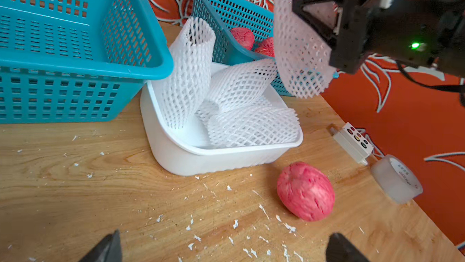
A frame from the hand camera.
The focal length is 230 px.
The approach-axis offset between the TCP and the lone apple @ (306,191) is 159 millimetres.
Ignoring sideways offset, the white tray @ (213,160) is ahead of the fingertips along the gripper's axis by 156 millimetres.
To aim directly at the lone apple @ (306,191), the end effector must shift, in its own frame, down.
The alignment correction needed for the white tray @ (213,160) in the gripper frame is 14 millimetres to the left and 80 millimetres down.
